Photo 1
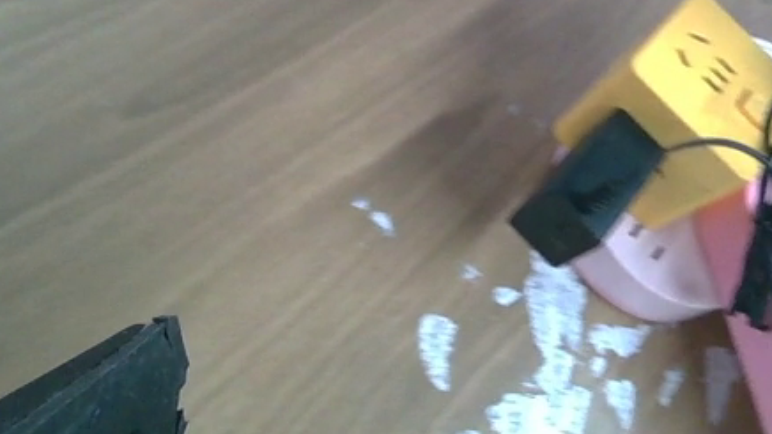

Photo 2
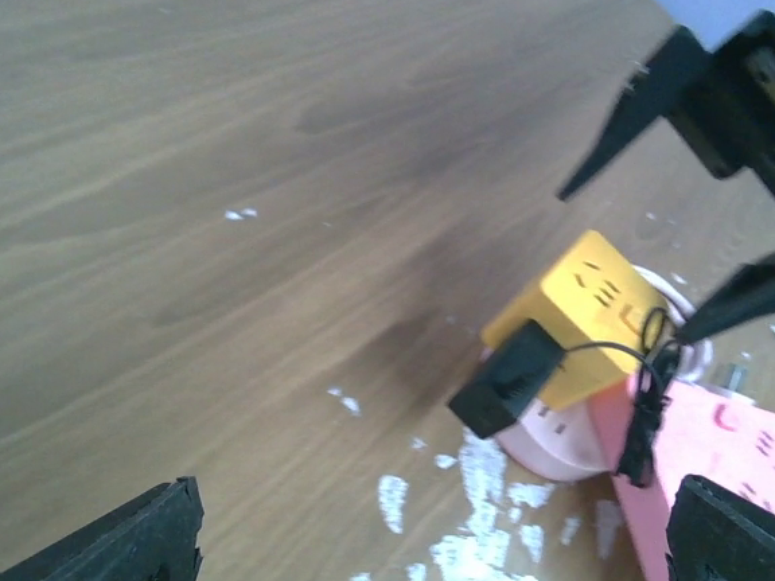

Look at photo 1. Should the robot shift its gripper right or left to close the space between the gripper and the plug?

right

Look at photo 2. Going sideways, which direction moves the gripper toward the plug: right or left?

right

